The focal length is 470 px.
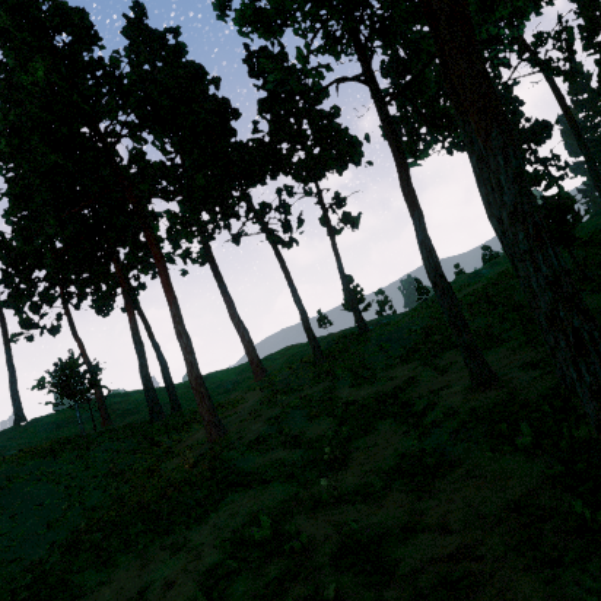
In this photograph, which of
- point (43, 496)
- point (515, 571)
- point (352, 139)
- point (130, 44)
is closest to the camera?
point (515, 571)

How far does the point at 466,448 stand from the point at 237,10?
48.0ft

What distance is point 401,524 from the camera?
10096mm

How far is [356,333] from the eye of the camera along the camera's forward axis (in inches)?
1436

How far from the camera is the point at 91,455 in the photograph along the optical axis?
28.9 meters

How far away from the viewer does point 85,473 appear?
27.1 m

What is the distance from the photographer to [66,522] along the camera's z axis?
76.6ft

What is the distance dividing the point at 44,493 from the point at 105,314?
13525 millimetres

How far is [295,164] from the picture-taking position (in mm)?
35169

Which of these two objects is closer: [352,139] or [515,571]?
[515,571]

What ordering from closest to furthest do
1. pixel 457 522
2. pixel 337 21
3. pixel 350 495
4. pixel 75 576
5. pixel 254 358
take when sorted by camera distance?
pixel 457 522 < pixel 350 495 < pixel 337 21 < pixel 75 576 < pixel 254 358

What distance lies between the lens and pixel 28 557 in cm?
2195

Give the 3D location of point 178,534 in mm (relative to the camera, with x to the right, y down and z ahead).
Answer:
(-3898, 7636, 16522)

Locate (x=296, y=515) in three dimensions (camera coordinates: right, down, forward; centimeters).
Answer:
(-2, 569, 1300)

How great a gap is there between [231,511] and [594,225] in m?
32.9

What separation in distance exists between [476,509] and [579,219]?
58.0 ft

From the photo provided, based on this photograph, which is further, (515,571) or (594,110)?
(594,110)

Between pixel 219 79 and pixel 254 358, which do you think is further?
pixel 254 358

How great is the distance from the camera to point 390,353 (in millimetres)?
27876

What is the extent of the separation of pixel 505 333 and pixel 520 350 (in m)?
2.51

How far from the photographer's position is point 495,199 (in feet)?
38.5

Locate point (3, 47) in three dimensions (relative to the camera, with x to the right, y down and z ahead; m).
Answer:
(-16.23, -14.06, 26.57)

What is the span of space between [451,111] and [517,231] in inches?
547
